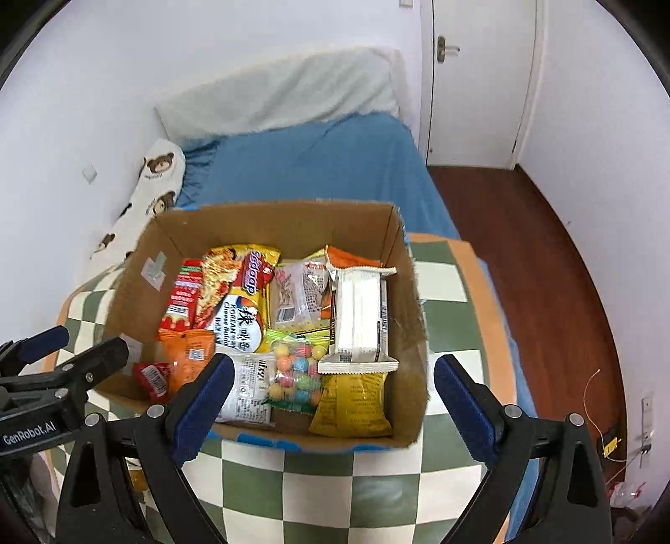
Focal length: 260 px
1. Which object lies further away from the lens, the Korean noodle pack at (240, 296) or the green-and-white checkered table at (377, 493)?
Korean noodle pack
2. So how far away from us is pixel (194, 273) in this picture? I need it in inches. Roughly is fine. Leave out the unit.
17
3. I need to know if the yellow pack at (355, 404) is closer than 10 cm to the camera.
nope
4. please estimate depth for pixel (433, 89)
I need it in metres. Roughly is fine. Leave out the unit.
1.47
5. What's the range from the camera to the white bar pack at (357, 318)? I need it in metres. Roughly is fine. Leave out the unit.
0.29
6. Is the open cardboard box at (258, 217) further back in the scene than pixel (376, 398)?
yep
